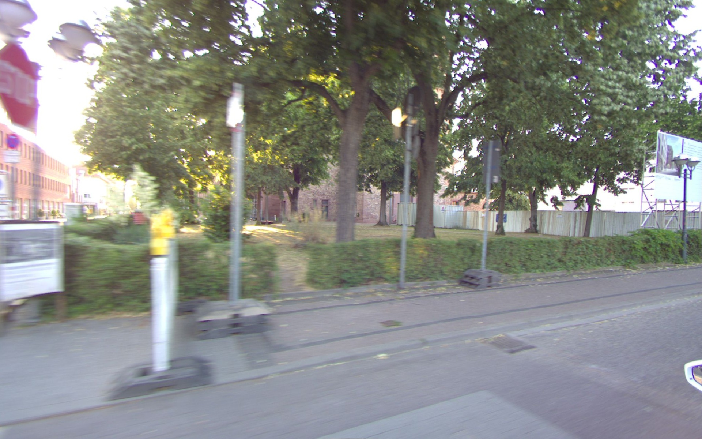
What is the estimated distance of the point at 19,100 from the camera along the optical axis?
3907 mm

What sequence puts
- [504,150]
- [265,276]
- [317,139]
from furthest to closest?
[504,150], [317,139], [265,276]

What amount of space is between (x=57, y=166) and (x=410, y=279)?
2698 inches

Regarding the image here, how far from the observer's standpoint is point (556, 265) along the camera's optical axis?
386 inches

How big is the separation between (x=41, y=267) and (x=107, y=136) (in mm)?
14739

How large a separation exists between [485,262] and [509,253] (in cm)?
87

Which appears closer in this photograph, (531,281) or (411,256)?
(411,256)

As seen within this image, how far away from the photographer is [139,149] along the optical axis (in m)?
17.5

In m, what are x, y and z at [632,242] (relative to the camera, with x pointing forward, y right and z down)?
(11.47, 8.90, 0.63)

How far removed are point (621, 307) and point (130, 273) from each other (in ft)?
27.1

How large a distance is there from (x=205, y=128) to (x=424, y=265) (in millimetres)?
6520

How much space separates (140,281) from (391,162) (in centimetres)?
2561

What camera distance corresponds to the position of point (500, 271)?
28.9ft

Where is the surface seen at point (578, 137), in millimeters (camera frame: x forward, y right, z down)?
(14392, 8992, -3255)

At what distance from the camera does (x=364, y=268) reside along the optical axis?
705 centimetres

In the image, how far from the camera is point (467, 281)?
7697 millimetres

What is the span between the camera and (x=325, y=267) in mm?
6665

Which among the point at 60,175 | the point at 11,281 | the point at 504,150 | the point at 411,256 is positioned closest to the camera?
the point at 11,281

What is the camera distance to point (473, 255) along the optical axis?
27.7 feet

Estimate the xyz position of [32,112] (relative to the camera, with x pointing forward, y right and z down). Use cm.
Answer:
(413, -369, -121)

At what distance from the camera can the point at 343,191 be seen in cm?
747

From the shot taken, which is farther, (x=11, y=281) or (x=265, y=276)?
(x=265, y=276)

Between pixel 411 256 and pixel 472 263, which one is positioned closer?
pixel 411 256
